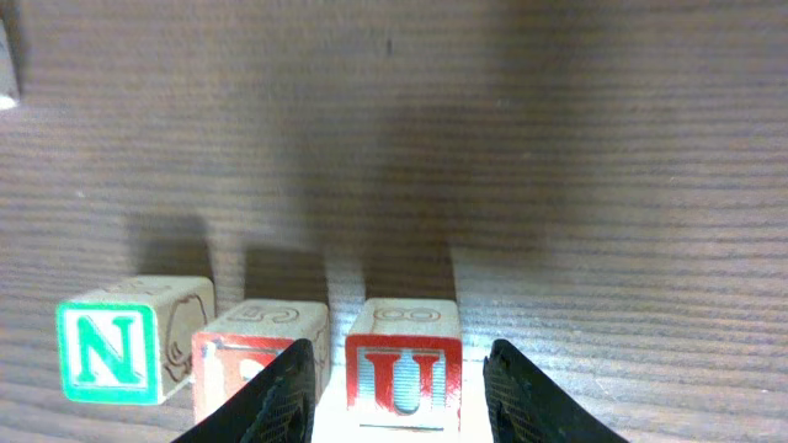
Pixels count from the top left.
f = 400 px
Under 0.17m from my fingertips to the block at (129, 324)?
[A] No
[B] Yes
B
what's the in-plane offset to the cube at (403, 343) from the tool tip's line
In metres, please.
0.002m right, 0.004m up
